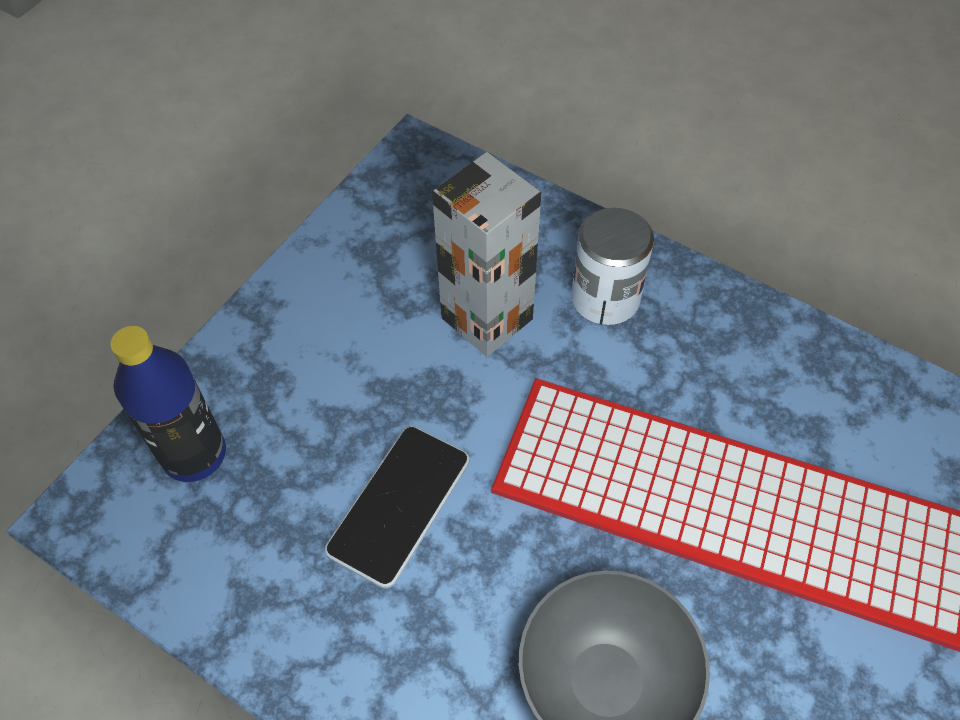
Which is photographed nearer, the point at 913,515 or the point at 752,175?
the point at 913,515

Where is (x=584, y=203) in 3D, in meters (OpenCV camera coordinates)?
(0.120, -0.180, 1.127)

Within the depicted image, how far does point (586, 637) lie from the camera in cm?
85.9

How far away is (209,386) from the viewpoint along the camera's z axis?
1.003 m

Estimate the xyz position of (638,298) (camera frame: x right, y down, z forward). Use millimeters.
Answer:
(165, -64, 1018)

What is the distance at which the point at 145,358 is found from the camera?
0.797 meters

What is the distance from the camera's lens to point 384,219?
1.117 meters

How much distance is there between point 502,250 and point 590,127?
4.096 ft

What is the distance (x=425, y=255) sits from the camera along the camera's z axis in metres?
1.090

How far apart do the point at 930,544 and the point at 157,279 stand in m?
1.440

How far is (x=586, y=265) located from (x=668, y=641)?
1.191 feet

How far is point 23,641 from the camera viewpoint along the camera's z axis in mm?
1496

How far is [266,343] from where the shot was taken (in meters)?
1.030

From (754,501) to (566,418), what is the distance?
7.58 inches

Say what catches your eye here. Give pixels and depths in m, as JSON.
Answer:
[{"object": "can", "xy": [611, 265], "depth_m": 0.947}, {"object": "box", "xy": [486, 251], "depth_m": 0.867}]

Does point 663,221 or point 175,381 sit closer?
point 175,381

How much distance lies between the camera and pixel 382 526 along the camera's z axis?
2.993ft

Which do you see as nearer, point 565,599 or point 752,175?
point 565,599
